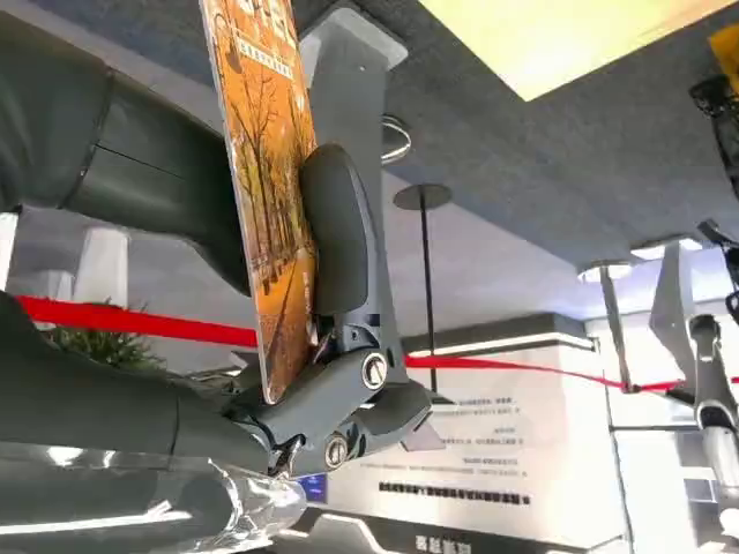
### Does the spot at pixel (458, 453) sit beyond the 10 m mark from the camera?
no

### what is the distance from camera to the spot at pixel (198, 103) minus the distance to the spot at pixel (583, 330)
around -3.74 m

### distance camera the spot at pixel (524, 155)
around 2.18 m

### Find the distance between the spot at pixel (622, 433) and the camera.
around 5.05 m

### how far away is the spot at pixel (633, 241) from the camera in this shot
around 3.35 m

